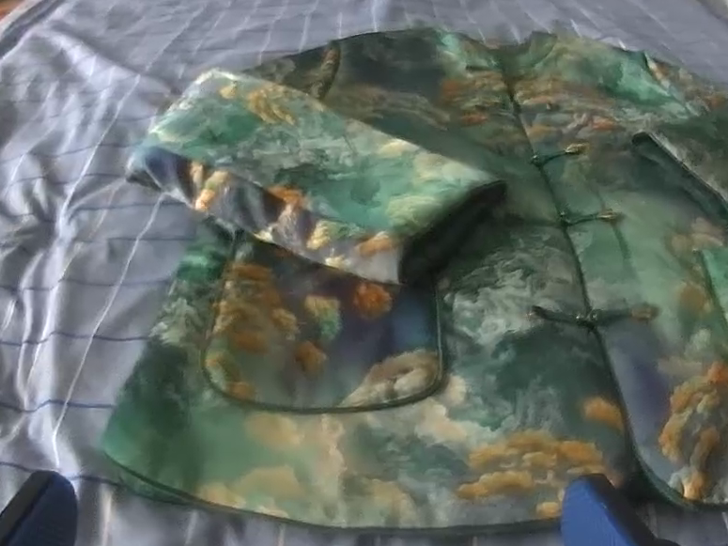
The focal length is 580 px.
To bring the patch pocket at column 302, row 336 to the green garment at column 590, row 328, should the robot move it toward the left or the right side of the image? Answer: right
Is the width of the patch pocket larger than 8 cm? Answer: yes
